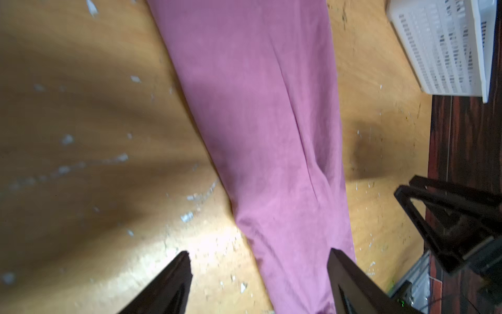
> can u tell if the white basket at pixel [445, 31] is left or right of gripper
Right
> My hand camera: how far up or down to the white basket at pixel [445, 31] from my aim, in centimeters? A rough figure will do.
Up by 13 cm
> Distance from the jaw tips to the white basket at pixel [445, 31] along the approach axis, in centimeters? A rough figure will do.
27 cm
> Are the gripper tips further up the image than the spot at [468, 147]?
No
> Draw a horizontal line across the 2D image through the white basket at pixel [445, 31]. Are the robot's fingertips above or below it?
Below
